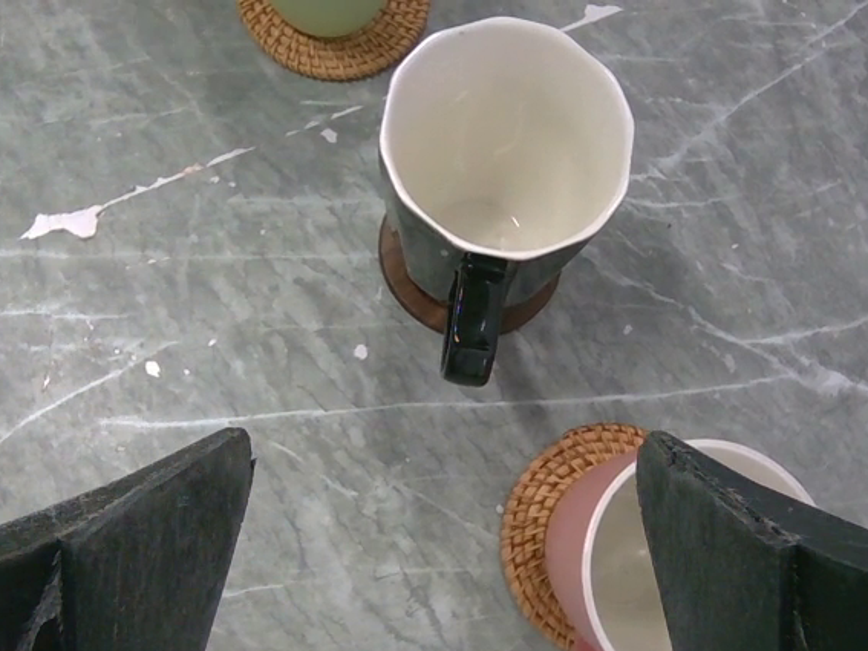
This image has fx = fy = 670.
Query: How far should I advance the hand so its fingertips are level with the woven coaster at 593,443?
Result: 9.3 centimetres
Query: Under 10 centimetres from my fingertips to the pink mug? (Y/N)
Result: N
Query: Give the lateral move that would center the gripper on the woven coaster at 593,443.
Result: 6.4 centimetres to the right
